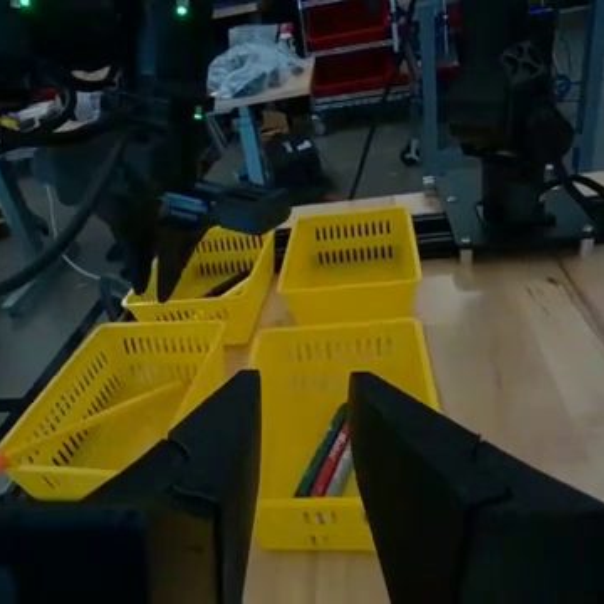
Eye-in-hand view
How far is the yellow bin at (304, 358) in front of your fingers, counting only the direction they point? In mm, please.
254 mm
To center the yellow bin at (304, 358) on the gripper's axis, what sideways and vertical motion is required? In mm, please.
right by 17 mm / down by 111 mm
